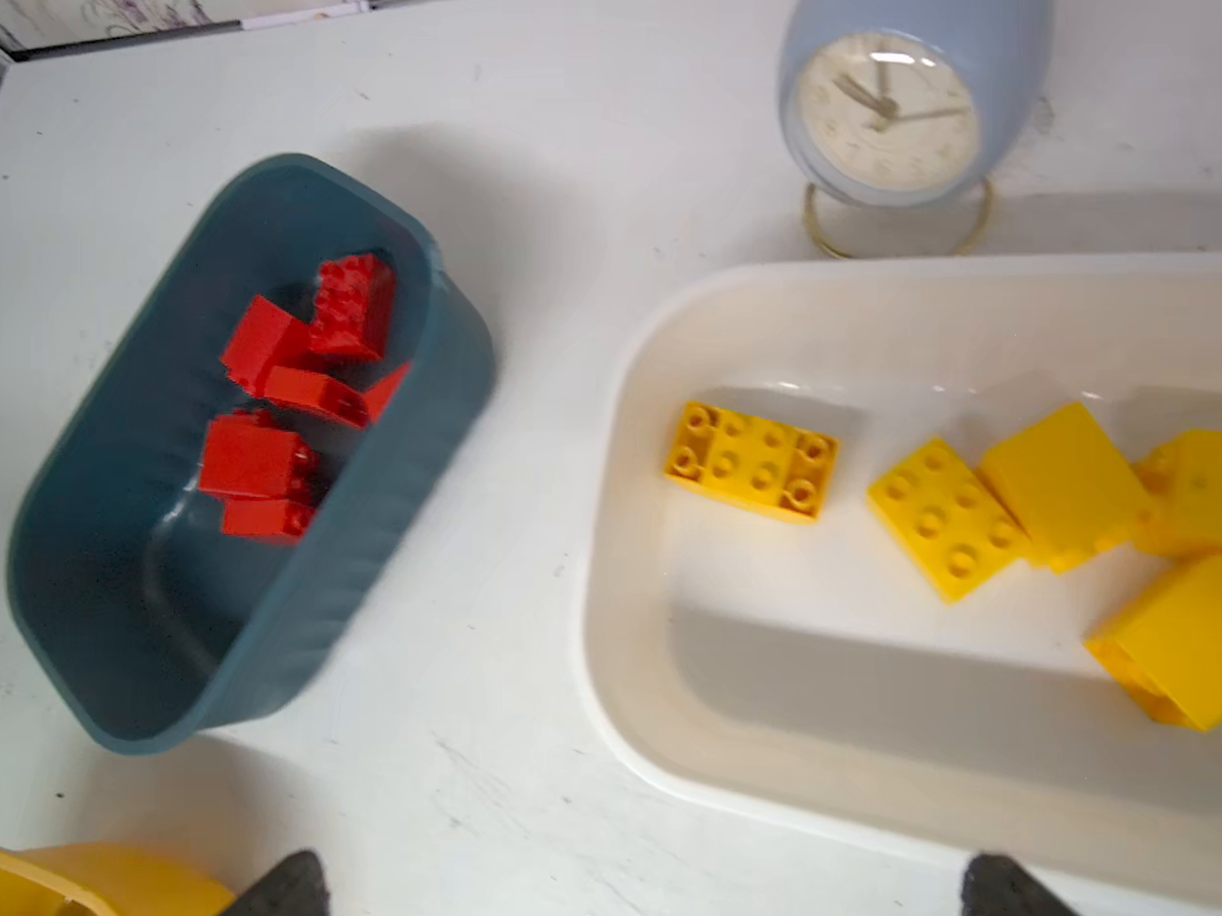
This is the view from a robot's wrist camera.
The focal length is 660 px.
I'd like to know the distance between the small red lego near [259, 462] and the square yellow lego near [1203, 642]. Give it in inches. Approximately 14.8 inches
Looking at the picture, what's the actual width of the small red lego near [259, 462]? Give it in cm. Approximately 3.8 centimetres
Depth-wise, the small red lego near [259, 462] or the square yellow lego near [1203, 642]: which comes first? The square yellow lego
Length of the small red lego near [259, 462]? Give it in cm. Approximately 5.5 centimetres
